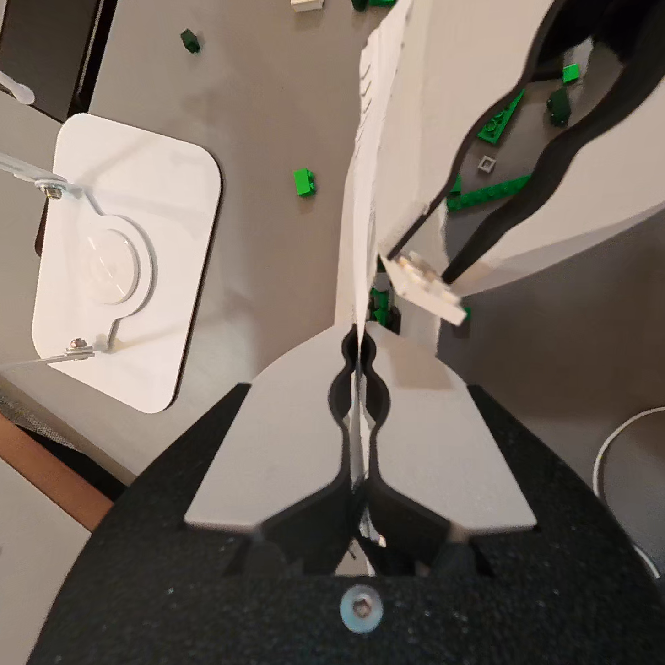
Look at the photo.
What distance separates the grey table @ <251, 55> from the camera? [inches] 11.0 in
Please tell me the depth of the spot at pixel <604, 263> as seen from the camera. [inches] 8.3 in
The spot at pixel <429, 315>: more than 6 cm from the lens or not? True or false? True
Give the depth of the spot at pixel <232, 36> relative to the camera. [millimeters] 284 mm
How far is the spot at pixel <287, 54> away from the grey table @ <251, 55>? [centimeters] 2.8 cm
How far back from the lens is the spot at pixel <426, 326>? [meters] 0.129 m
